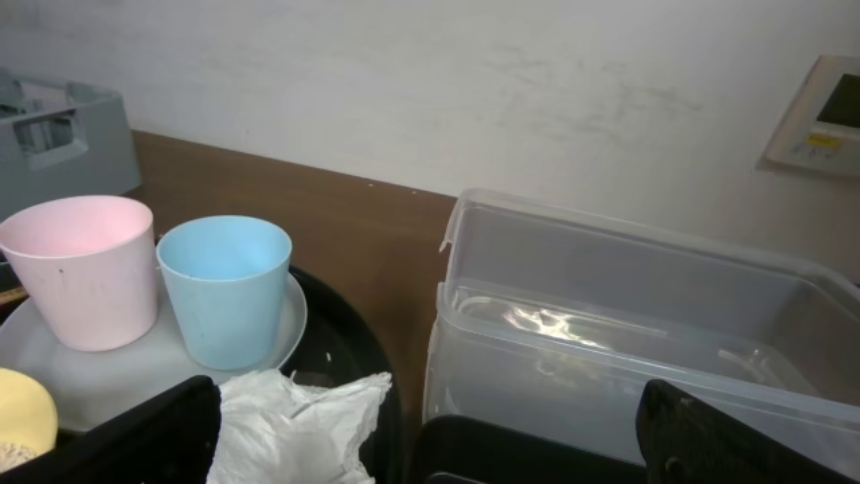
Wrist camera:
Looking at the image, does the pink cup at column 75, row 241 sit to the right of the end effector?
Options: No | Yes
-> No
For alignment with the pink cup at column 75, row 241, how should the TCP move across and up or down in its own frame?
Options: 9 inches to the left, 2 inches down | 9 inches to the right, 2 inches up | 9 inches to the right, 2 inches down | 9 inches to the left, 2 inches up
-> 9 inches to the left, 2 inches down
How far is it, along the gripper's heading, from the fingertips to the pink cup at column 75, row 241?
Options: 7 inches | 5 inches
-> 7 inches
